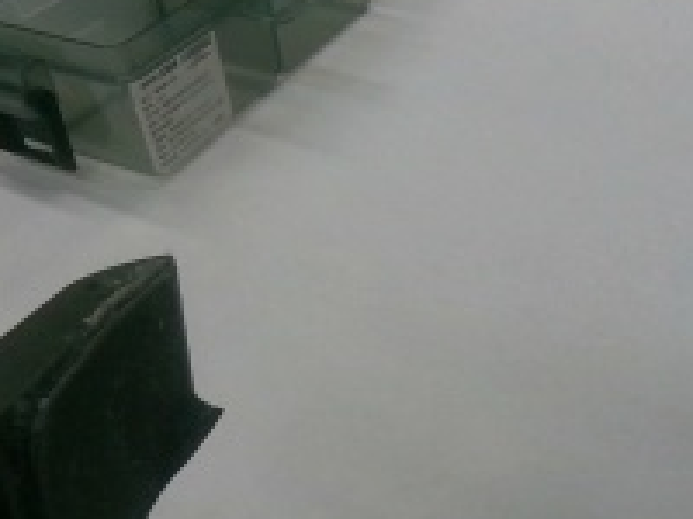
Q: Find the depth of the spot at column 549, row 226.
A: It's 19.8 cm away.
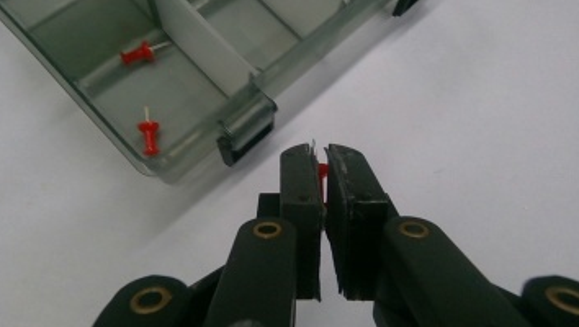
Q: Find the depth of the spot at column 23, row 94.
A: It's 15.4 cm away.
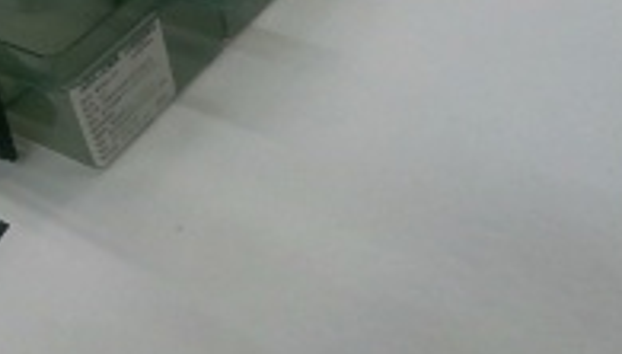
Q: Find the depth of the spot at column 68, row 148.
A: It's 18.8 cm away.
